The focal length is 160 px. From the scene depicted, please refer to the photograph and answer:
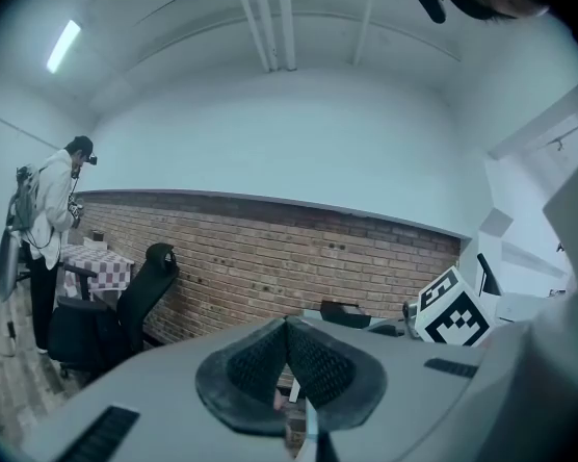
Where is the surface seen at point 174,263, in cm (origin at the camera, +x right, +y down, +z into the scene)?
(-78.9, 21.9, 91.8)

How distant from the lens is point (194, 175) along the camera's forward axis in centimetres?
101.2

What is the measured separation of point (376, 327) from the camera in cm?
20.9

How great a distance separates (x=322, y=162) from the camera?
37.52 inches

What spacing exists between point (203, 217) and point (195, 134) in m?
0.711

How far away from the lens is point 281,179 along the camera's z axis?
95.4 cm

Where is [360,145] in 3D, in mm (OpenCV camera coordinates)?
(483, -584, 957)

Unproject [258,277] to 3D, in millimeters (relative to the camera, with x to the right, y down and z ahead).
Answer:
(-203, 307, 1002)

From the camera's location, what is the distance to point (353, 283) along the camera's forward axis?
95.3cm

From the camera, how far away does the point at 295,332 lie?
8.9 cm

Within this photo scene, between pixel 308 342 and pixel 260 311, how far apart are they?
102.6 cm

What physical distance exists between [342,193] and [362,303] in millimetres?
719

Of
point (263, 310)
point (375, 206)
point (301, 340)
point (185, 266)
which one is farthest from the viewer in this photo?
point (185, 266)

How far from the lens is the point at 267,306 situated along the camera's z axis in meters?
0.966

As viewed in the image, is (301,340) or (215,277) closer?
(301,340)

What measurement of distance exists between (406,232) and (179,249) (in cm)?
170.6

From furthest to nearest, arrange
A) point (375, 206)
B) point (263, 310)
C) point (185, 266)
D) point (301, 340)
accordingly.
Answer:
point (185, 266)
point (263, 310)
point (375, 206)
point (301, 340)

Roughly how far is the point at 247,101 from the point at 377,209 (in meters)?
1.304

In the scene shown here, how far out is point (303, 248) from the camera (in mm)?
1013

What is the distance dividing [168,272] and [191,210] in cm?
52.5

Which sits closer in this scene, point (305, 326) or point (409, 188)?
point (305, 326)

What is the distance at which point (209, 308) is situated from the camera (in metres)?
0.987

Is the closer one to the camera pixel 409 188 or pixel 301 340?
pixel 301 340
